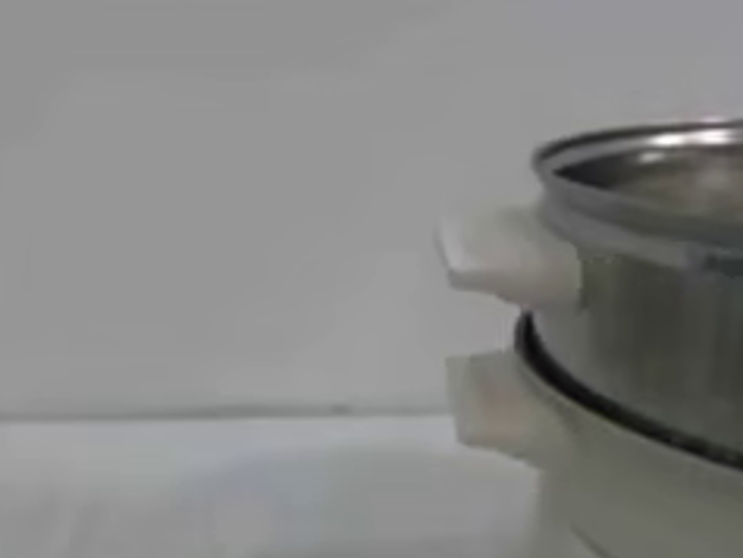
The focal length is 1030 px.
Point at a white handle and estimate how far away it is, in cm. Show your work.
Pixel: (509, 261)
Endpoints: (443, 258), (578, 258)
Span in the image = 578 - 443 = 135 px
True span ≈ 4.6 cm
Distance = focal length × true span / span in the image = 1030 × 4.6 / 135 = 35.1 cm
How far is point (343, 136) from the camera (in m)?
0.661
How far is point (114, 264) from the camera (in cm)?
69.7
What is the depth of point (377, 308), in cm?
70.2
